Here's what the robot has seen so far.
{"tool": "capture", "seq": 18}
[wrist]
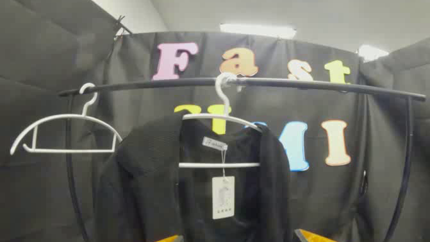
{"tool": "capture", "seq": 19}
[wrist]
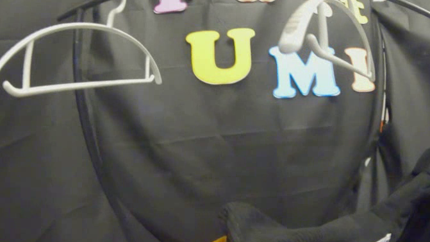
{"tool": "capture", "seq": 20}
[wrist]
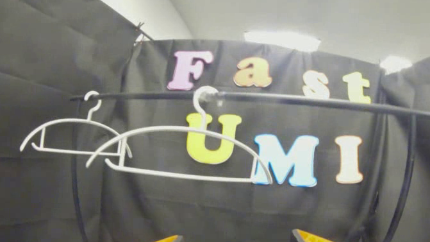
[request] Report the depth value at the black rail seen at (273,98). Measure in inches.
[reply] 14.4 inches
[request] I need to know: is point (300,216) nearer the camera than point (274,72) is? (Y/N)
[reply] Y
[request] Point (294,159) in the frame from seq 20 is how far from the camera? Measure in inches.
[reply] 43.5 inches
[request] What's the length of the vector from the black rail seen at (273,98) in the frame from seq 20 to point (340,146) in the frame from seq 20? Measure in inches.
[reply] 38.3 inches
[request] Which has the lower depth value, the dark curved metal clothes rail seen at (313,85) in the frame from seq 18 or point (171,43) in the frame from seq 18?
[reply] The dark curved metal clothes rail seen at (313,85) in the frame from seq 18
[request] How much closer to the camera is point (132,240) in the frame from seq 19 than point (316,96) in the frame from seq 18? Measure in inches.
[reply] 12.4 inches
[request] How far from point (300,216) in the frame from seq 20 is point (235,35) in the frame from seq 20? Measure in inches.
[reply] 131.2 inches
